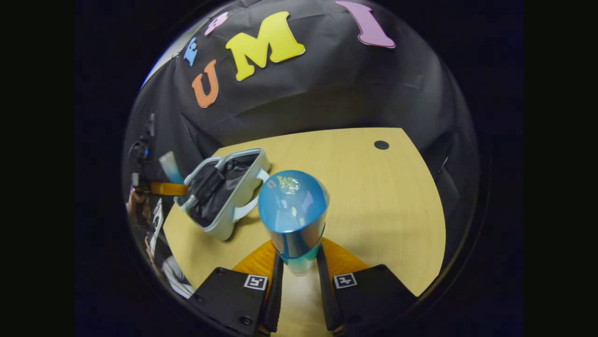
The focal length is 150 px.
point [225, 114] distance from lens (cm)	65
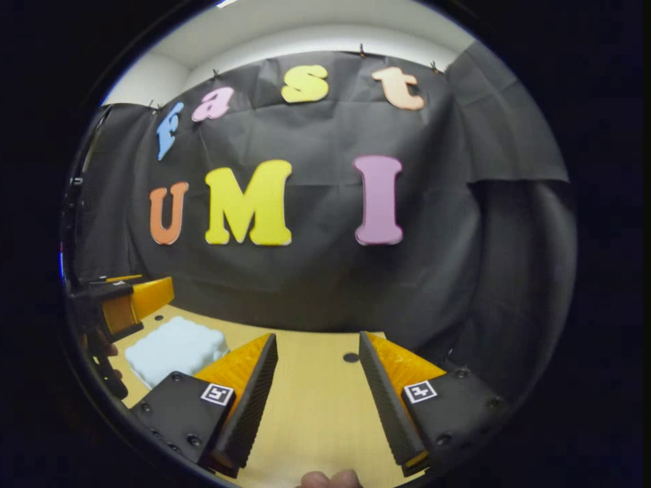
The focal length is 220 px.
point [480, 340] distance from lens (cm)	67
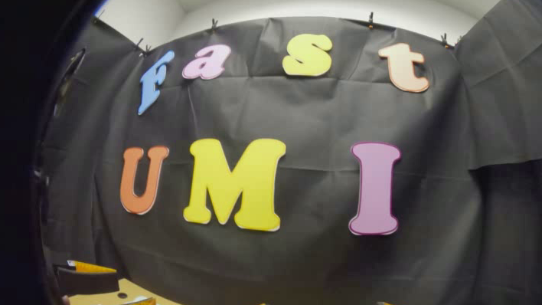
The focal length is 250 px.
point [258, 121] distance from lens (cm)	86
